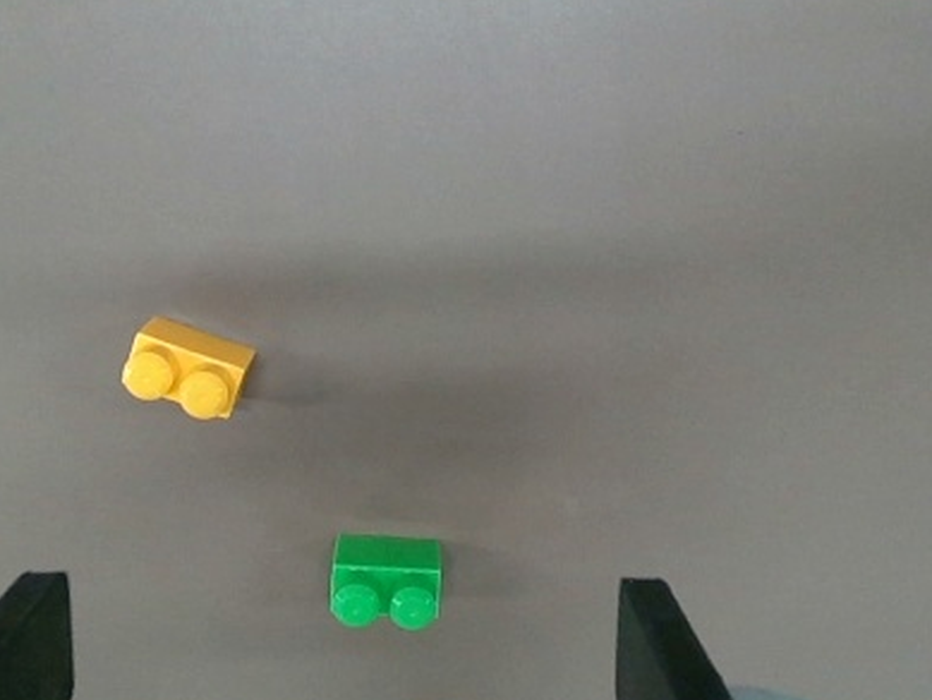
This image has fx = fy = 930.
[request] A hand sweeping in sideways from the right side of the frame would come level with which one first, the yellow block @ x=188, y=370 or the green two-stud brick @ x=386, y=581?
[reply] The green two-stud brick
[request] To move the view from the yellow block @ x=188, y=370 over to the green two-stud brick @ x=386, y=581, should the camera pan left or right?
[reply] Right
